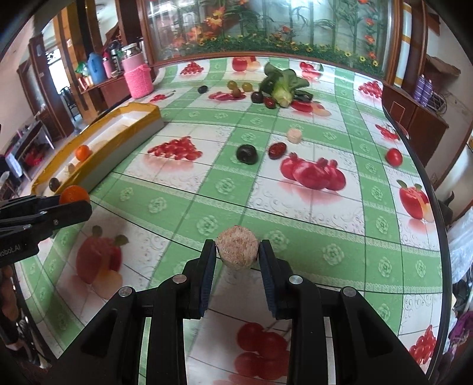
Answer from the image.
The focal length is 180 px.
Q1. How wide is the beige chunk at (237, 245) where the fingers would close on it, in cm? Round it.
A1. Approx. 3 cm.

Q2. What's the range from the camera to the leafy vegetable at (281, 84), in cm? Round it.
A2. Approx. 31 cm.

